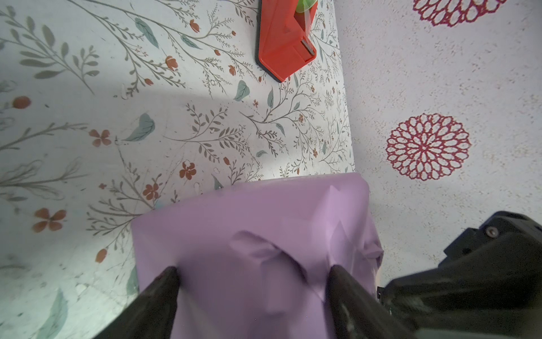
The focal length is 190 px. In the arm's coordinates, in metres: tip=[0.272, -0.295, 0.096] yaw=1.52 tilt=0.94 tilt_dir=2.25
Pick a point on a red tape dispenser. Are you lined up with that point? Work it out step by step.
Red tape dispenser: at (281, 38)
Going straight down, the gripper lands at: (258, 275)
Gap right in the picture ~ 0.113 m
Gap up in the picture ~ 0.220 m
Picture right, in the arm's axes = (cos(yaw), sin(yaw)) = (cos(1.52), sin(1.52)) = (0.051, 0.999)
Picture up, in the arm's axes = (-sin(yaw), cos(yaw)) = (-0.999, 0.051)
Move = gap right * picture right + gap up * picture up = 0.113 * (0.051, 0.999) + 0.220 * (-0.999, 0.051) = (-0.214, 0.124) m
New position = tip + move = (0.272, -0.295) + (-0.214, 0.124) = (0.058, -0.171) m
Length of the move = sqrt((-0.214)**2 + 0.124**2) = 0.247 m
Lined up (within 0.02 m)? 0.247 >= 0.02, so no
